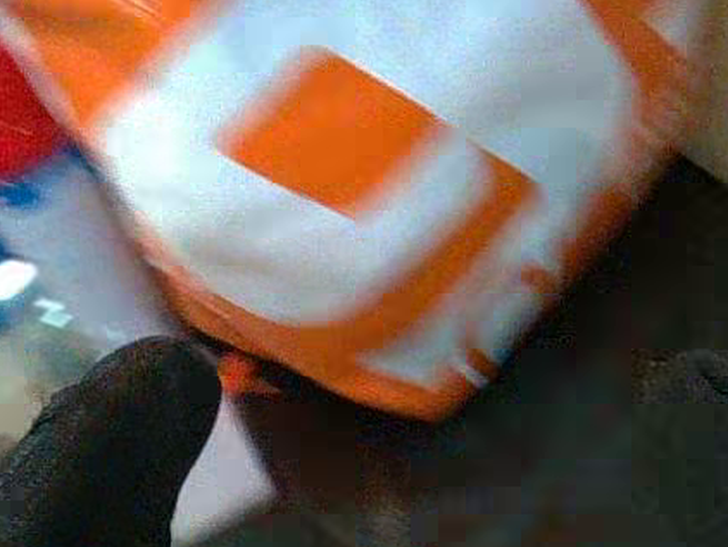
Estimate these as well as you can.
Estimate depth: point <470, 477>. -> 32.4 centimeters.
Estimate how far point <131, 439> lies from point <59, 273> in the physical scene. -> 31.8 centimeters.
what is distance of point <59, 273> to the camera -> 36.3 centimeters.
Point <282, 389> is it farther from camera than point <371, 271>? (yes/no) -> Yes.
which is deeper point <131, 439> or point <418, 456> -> Point <418, 456>.
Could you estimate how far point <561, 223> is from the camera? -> 33.1 centimeters.
